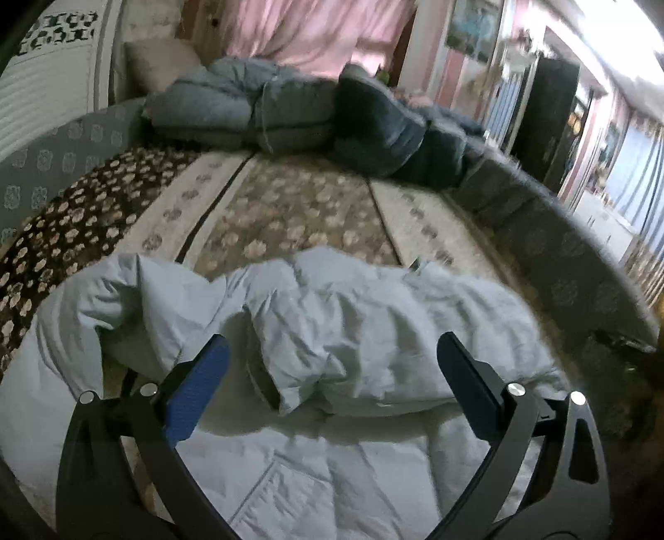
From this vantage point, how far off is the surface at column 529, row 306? 0.47 m, roughly.
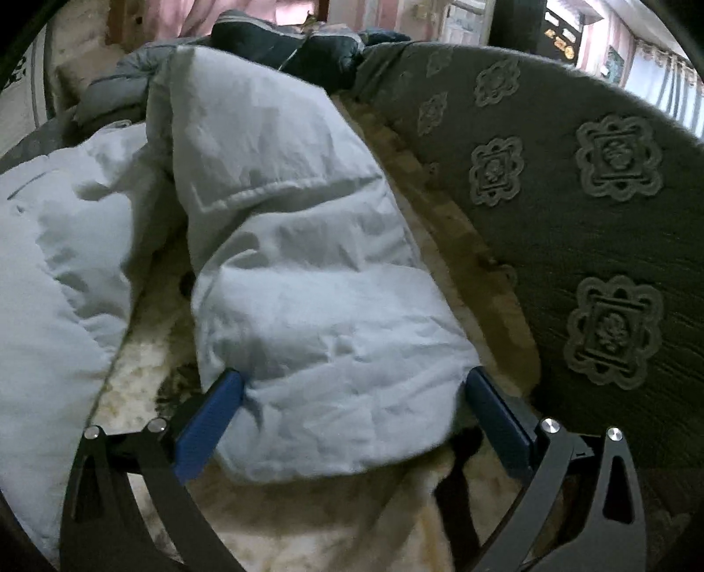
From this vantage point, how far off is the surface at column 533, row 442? 0.06 m, roughly.
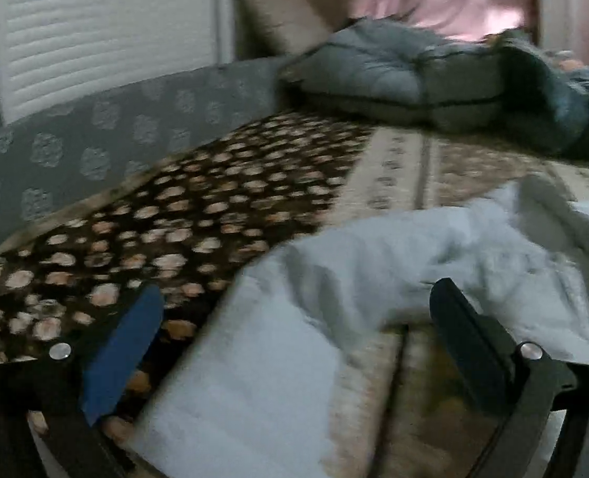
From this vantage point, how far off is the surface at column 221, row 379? 0.21 m, roughly.
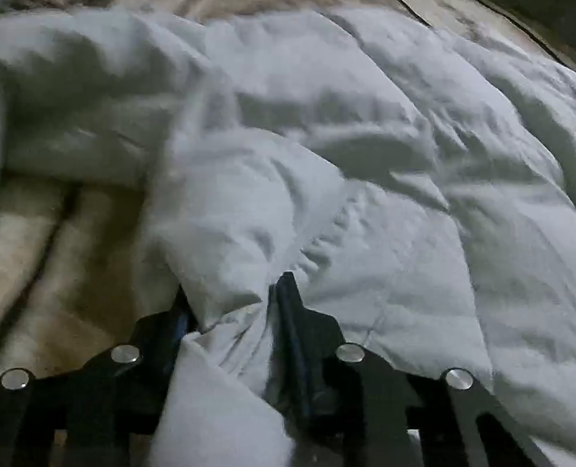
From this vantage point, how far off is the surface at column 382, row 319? 0.14 m, roughly.
